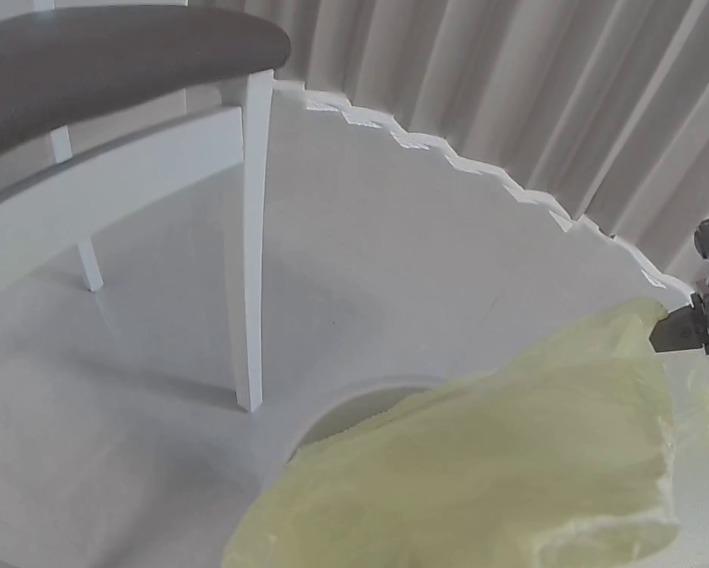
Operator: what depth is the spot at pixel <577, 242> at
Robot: Maybe 111.4 cm.
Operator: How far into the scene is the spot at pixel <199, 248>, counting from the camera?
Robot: 75.0 cm from the camera.
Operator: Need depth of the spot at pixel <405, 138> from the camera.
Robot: Around 139.2 cm.
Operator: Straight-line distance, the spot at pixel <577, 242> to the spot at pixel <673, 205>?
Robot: I'd say 35.8 cm.
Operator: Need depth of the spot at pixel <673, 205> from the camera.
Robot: Somewhere near 102.6 cm.
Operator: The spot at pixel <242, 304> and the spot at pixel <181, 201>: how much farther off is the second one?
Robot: It's 48.9 cm farther away.
